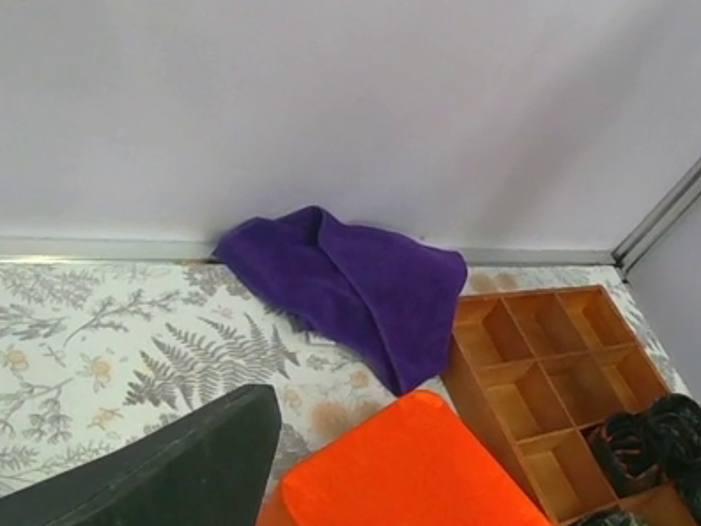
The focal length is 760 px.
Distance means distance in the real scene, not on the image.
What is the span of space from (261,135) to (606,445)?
43.5cm

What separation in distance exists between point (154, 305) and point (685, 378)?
0.706 m

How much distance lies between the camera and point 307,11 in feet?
2.024

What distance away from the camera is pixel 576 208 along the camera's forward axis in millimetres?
963

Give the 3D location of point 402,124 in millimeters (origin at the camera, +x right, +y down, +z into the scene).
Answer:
(53, -134, 749)

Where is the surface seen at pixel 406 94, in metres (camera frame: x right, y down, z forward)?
(0.054, -0.156, 0.717)

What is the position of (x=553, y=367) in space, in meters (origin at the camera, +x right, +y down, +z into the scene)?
(0.224, 0.116, 0.818)

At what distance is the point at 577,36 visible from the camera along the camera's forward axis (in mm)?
723

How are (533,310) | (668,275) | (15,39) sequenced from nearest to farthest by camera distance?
(15,39), (533,310), (668,275)

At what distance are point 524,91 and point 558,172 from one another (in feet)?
0.532

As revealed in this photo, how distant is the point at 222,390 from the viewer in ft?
2.215

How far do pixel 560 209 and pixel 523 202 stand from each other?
7.0 cm

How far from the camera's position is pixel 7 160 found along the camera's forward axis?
649 millimetres

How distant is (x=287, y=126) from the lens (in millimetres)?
707

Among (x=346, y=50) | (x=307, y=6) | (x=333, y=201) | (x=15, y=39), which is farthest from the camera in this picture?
(x=333, y=201)

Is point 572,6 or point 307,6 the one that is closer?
point 307,6

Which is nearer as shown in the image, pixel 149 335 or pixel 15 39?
pixel 15 39

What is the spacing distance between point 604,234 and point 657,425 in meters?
0.368

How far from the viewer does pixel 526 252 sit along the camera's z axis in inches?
39.10

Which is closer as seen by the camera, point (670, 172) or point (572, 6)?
point (572, 6)

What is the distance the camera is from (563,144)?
2.795 ft

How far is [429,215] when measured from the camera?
0.877 metres

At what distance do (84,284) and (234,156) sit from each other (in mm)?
166
